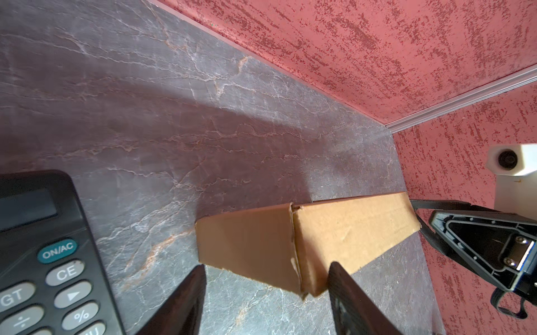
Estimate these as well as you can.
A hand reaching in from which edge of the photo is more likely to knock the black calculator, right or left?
left
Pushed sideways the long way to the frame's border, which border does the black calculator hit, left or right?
right
